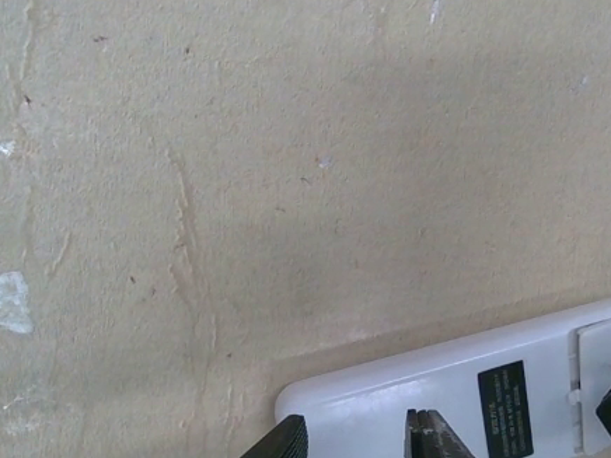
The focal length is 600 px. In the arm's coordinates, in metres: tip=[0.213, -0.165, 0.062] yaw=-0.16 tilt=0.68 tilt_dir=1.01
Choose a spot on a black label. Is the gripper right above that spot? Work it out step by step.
Black label: at (499, 381)
Where the gripper would land: (326, 365)
Offset right in the picture ≈ 0.056 m
Offset up in the picture ≈ -0.006 m
Picture right, in the arm's axes = (cos(yaw), sin(yaw)) = (cos(-0.16), sin(-0.16)) = (0.987, -0.159)
Picture up, in the arm's axes = (-sin(yaw), cos(yaw)) = (0.159, 0.987)
Move = offset right · picture right + offset up · picture up = 0.056 · (0.987, -0.159) + (-0.006) · (0.159, 0.987) = (0.054, -0.015) m
Target = tip + move = (0.213, -0.165) + (0.054, -0.015) = (0.267, -0.180) m
Distance to move = √(0.054² + (-0.015)²) = 0.056 m
Lined up (within 0.02 m)? 0.056 ≥ 0.02, so no
